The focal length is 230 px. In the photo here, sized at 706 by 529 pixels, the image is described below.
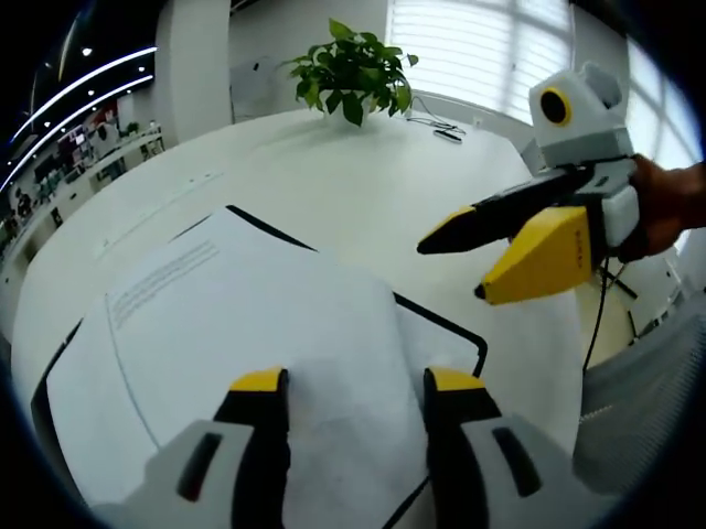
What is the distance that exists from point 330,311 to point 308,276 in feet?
0.122

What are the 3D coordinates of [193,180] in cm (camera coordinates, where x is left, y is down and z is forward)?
(30.7, -16.1, 34.1)

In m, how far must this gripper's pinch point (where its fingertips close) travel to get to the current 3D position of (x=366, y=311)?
0.049

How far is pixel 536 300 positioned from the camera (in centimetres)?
18.0

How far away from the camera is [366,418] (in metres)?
0.104

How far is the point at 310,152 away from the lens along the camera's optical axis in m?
0.429

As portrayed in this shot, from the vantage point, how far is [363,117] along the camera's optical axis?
574 mm

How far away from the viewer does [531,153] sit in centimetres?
68.3

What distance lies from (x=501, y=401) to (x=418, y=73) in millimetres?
2361

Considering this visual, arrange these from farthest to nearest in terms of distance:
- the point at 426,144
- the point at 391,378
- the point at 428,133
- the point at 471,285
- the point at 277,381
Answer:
the point at 428,133 → the point at 426,144 → the point at 471,285 → the point at 391,378 → the point at 277,381

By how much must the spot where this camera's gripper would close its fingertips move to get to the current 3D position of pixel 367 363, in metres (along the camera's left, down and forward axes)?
(-0.004, -0.001, 0.013)

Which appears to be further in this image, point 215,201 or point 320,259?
point 215,201

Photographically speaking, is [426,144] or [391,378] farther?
[426,144]

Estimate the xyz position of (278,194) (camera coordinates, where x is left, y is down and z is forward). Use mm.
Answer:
(103, -94, 290)

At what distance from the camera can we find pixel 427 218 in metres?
0.266

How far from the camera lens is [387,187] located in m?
0.318

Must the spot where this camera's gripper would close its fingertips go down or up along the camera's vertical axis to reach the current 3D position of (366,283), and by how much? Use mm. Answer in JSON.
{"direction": "up", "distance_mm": 44}

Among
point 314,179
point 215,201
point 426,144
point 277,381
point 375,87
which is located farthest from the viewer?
point 426,144

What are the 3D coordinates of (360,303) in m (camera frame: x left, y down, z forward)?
(-0.003, 0.027, 0.161)

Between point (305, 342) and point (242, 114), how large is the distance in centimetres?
359.4

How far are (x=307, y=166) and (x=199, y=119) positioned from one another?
8.514 ft

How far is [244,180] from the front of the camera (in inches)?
12.90

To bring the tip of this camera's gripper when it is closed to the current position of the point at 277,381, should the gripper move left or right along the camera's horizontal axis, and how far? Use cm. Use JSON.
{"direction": "left", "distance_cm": 3.9}

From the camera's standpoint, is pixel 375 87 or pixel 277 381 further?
pixel 375 87

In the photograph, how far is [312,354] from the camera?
0.131 meters

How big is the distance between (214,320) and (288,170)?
290 millimetres

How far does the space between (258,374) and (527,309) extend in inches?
8.74
